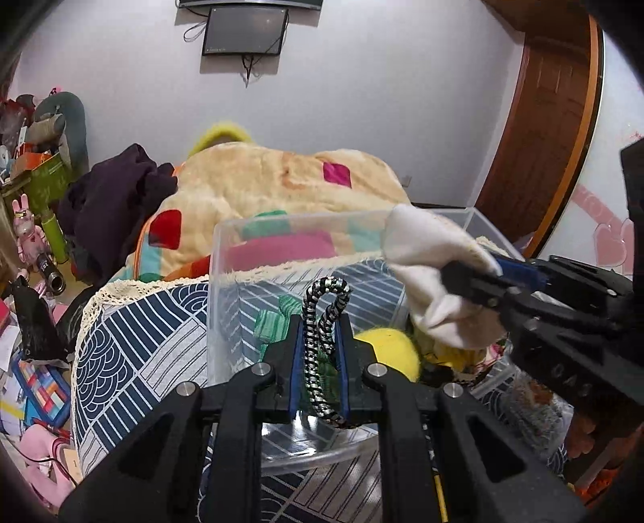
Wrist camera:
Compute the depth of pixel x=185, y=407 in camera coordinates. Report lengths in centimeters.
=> 5.7 cm
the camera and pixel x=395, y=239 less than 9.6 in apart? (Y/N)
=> Y
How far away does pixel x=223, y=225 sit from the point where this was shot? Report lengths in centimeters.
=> 16.6 cm
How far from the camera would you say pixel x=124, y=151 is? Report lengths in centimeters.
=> 46.4 cm
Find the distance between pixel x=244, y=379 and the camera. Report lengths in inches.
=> 2.9 in
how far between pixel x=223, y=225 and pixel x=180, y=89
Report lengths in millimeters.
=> 1320 mm
